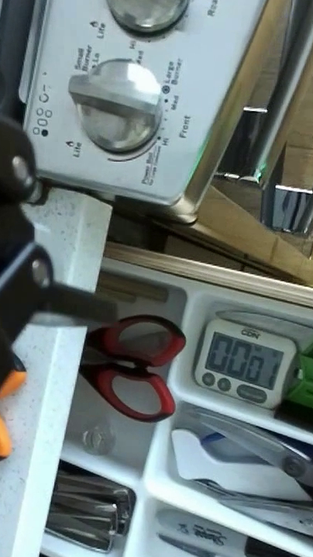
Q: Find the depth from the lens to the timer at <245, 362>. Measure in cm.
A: 48.3 centimetres
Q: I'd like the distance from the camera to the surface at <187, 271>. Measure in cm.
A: 45.5 centimetres
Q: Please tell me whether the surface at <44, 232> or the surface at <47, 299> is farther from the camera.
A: the surface at <44, 232>
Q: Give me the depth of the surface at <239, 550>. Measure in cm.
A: 48.3 centimetres
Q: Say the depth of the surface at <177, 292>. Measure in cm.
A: 52.5 centimetres
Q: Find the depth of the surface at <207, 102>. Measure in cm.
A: 37.3 centimetres
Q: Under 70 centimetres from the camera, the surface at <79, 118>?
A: yes
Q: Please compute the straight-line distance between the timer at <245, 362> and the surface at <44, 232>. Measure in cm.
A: 20.0 centimetres
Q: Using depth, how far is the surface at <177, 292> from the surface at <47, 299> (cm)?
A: 40.4 centimetres
